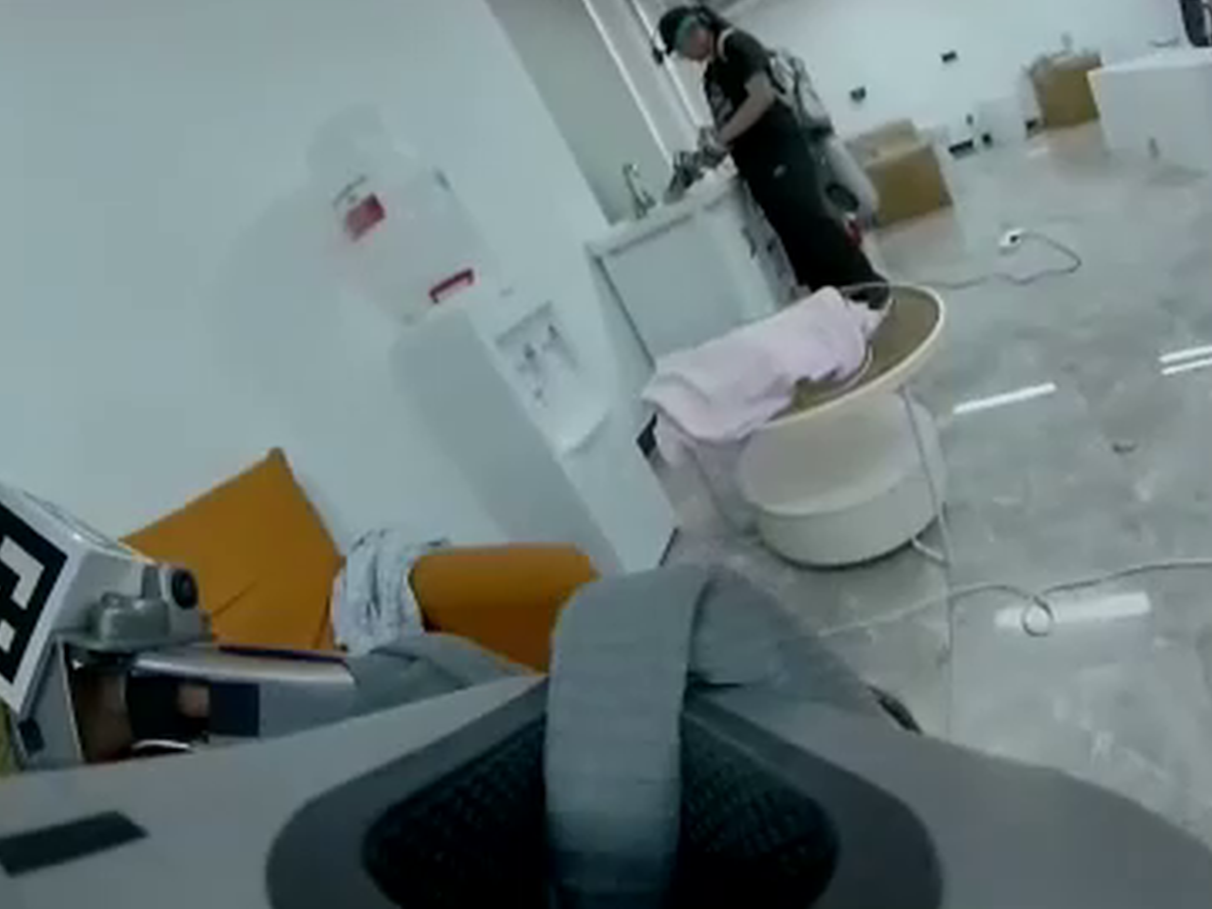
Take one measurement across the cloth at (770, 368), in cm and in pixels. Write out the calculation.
Physical size ≈ 39.8 cm
Opposite edges: (660, 416), (877, 323)
Size in pixels = √((877 − 660)² + (416 − 323)²) = 236 px
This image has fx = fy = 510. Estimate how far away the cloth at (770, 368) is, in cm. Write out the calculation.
Distance = focal length × physical size / size in pixels = 510 × 39.8 / 236 = 86.0 cm
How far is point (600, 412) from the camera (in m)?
1.20
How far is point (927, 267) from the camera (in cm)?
226.4
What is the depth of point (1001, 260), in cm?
190.6
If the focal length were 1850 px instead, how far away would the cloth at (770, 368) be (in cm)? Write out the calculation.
Distance = focal length × physical size / size in pixels = 1850 × 39.8 / 236 = 312.0 cm
